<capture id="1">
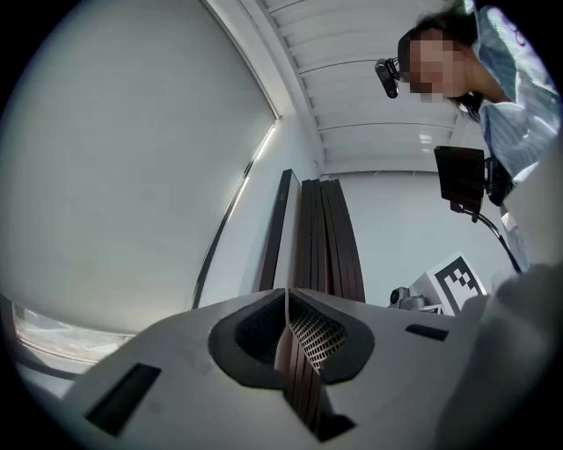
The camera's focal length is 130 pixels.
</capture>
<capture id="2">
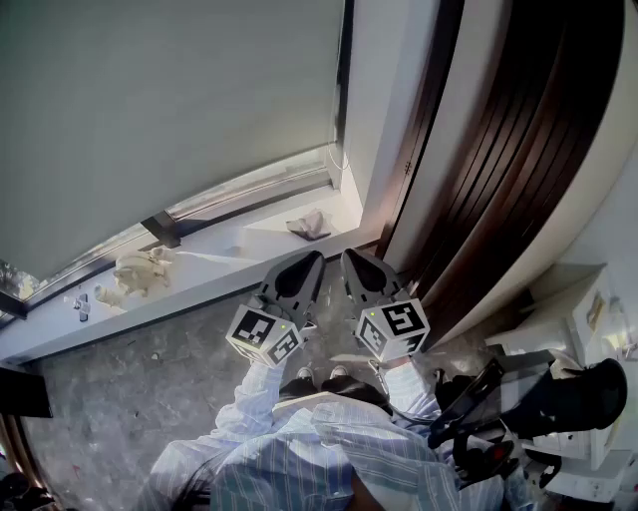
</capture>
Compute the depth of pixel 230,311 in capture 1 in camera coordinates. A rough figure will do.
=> 6 cm
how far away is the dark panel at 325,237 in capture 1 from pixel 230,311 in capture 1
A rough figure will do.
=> 65 cm
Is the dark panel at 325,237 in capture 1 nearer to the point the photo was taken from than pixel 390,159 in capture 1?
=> yes
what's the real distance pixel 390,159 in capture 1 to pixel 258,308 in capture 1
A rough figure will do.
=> 231 cm
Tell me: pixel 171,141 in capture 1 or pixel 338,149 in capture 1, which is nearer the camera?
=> pixel 171,141 in capture 1
